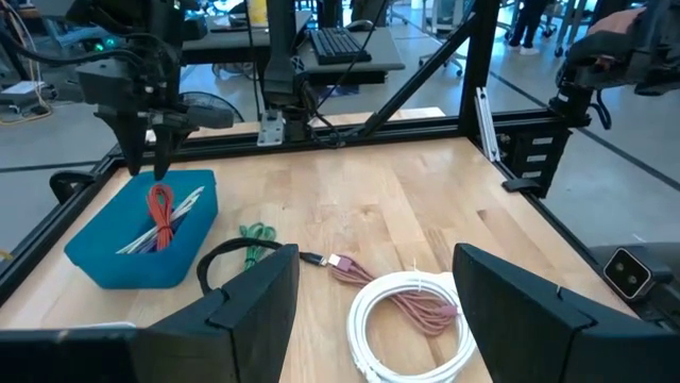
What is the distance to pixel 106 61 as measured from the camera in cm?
32.8

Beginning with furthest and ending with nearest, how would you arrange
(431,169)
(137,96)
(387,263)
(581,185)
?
(581,185) > (431,169) > (387,263) > (137,96)

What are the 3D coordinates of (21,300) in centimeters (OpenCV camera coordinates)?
(-38.9, 12.8, 41.3)

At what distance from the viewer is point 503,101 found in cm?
292.1

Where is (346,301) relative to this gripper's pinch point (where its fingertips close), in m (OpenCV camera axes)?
(-0.005, 0.102, 0.283)

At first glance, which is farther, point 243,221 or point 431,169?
point 431,169

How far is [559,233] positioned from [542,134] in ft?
1.156

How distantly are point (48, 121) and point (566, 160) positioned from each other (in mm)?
4308

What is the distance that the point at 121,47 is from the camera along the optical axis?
0.339 meters

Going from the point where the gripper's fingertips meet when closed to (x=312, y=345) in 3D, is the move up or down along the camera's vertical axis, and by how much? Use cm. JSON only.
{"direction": "down", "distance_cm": 13.4}

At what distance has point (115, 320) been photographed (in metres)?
0.384

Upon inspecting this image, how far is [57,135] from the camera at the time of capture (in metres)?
2.920

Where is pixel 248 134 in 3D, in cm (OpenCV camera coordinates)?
(-20.0, -12.8, 72.8)

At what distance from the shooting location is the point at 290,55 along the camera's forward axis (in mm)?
612

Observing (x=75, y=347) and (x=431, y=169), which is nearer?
(x=75, y=347)

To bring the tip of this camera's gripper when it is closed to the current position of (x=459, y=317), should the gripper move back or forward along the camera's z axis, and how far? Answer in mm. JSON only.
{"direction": "forward", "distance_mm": 256}

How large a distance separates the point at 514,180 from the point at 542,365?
22.47 inches

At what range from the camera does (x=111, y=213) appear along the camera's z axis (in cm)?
46.1

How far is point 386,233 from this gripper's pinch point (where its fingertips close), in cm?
38.3

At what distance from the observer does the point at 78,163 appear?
251.7 centimetres

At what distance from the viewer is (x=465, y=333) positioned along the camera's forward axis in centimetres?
34.2

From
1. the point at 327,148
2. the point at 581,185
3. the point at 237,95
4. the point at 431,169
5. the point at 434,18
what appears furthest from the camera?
the point at 434,18

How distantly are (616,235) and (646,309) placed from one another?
156.0 cm

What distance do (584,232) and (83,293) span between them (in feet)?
6.217

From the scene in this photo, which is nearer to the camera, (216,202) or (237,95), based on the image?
(216,202)

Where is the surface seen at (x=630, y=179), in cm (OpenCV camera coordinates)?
(166.4, -9.2, 196.9)

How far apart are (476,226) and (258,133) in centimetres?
47.8
